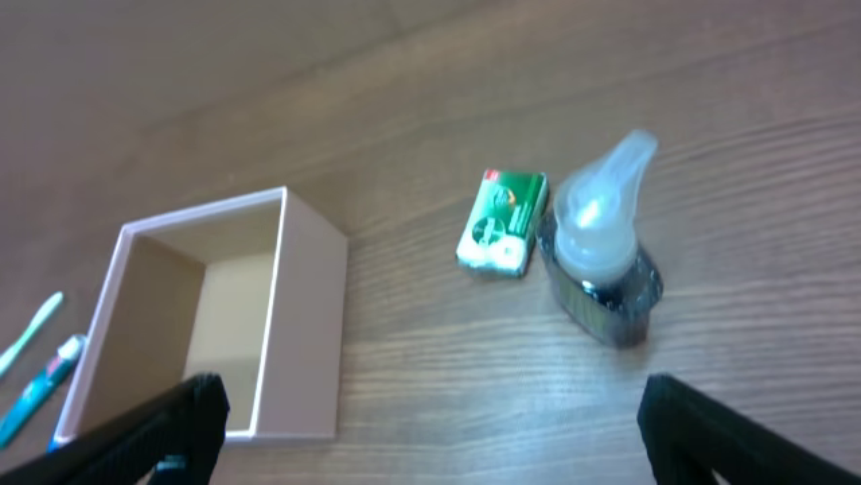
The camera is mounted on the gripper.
gripper has to go left to reach the bottle seen at x=602, y=256?
Answer: nope
How far forward, along the gripper's axis, is the bottle seen at x=602, y=256 from the tips of the jaws?
Answer: around 124 millimeters
